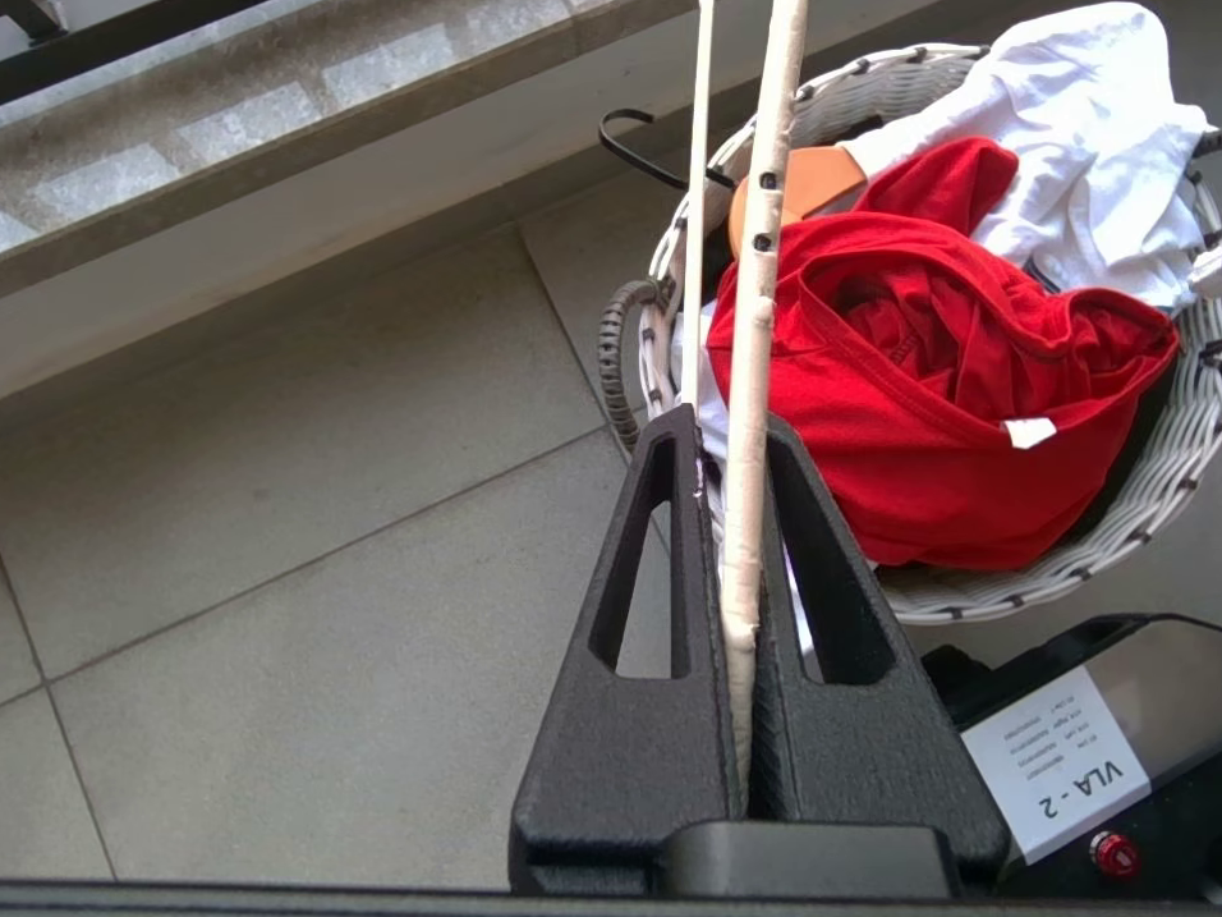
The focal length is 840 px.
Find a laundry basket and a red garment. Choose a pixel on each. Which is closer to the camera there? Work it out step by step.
Laundry basket: pixel (892, 81), depth: about 55.9 cm
Red garment: pixel (927, 345), depth: about 44.9 cm
Compare the depths: 44.9 < 55.9
Closer: red garment
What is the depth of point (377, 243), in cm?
82.4
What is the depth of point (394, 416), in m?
0.870
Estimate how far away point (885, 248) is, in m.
0.449
